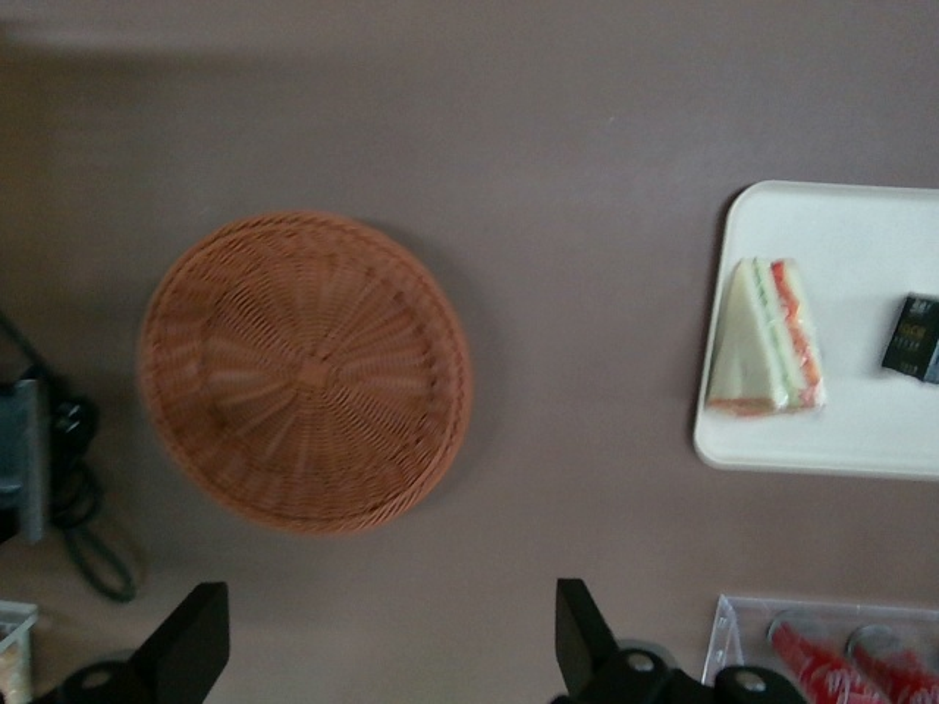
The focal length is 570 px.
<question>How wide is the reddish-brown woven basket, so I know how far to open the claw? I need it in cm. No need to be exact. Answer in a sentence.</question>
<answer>I'd put it at 29 cm.</answer>
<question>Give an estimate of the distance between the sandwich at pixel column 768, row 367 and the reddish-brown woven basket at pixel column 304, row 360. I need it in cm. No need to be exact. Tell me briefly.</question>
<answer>~41 cm</answer>
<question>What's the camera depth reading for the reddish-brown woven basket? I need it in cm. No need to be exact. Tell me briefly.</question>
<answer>53 cm, roughly.</answer>
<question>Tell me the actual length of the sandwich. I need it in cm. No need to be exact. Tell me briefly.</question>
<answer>14 cm or so.</answer>
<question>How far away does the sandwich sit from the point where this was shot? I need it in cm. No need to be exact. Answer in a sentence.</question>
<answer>It's roughly 48 cm from the lens.</answer>
